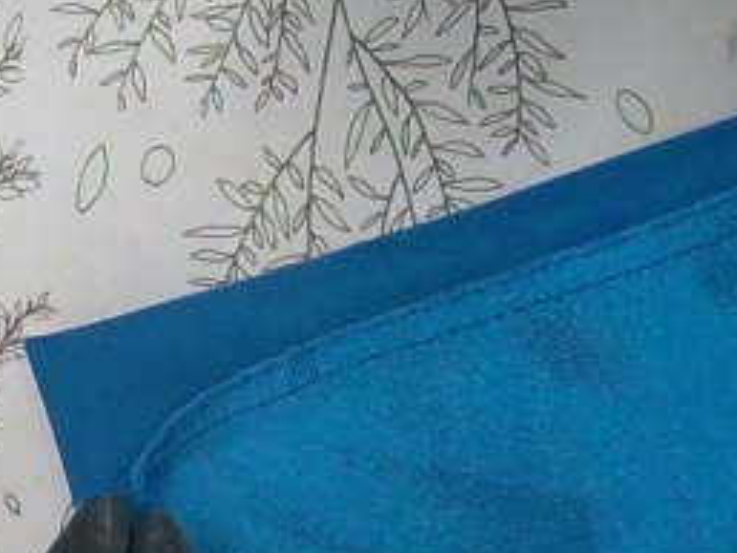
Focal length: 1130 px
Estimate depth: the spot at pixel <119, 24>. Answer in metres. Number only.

0.187

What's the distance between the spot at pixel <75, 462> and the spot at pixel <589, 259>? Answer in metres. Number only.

0.084

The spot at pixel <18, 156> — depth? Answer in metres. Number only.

0.185

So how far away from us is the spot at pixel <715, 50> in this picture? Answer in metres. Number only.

0.181

